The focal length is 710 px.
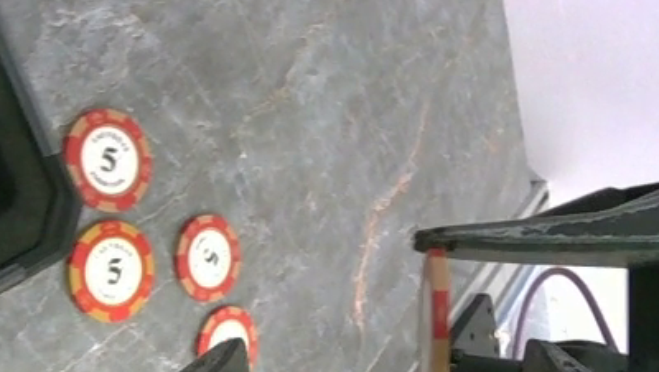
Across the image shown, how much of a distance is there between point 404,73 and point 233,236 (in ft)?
0.676

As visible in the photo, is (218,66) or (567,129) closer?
(218,66)

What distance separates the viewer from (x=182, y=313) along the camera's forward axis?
0.319 meters

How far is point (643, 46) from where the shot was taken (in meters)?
0.639

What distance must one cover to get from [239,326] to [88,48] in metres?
0.141

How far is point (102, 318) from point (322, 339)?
0.506 feet

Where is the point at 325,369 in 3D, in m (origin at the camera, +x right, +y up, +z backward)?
(-0.002, -0.107, -0.406)

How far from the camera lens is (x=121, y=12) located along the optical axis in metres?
0.299

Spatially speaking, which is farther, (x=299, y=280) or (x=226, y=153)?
(x=299, y=280)

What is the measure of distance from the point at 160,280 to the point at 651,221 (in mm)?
216

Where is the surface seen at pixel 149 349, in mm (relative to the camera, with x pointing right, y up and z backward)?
(-75, -70, -302)

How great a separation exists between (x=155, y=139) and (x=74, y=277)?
69 millimetres

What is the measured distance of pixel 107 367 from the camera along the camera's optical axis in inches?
11.21

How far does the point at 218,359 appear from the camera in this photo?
4.85 inches

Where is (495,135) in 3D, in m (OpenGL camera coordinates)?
(0.148, 0.044, -0.632)

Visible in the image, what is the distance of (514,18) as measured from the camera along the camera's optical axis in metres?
0.685

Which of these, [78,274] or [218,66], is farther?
[218,66]

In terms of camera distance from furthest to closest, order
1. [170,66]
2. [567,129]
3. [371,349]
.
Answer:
[567,129]
[371,349]
[170,66]

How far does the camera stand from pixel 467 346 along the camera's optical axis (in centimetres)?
55.3

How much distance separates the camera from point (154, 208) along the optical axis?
0.309 metres

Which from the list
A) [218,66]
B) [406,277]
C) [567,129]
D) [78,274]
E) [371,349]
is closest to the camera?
[78,274]

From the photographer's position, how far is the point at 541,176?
741mm

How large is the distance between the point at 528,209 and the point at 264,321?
0.406m
